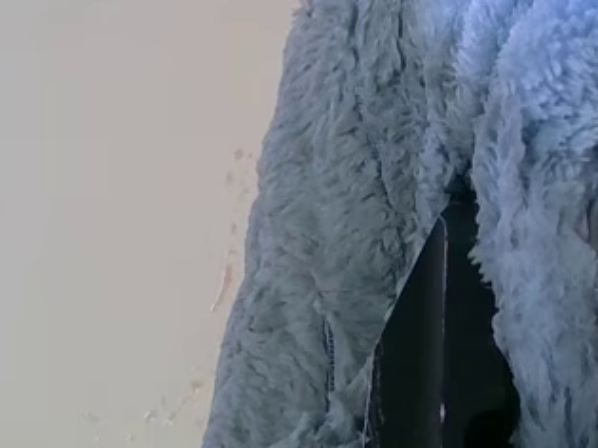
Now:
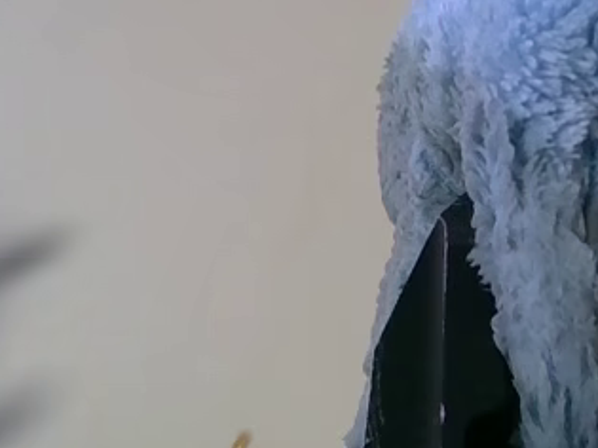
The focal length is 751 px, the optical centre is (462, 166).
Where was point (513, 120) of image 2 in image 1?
moved
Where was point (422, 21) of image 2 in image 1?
moved
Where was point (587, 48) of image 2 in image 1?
moved
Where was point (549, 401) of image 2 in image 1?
moved
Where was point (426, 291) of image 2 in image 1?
on the gripper
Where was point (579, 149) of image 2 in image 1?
moved
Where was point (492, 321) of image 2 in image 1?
on the gripper
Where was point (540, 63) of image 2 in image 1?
moved
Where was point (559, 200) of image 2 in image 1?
moved
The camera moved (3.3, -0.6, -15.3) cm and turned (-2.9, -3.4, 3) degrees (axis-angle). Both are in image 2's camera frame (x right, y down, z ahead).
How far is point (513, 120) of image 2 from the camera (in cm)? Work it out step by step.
Match in image 1: it moved, so can't triangulate
Depth ≈ 8.8 cm
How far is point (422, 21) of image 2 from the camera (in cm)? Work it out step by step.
Match in image 1: it moved, so can't triangulate
Depth ≈ 10.7 cm
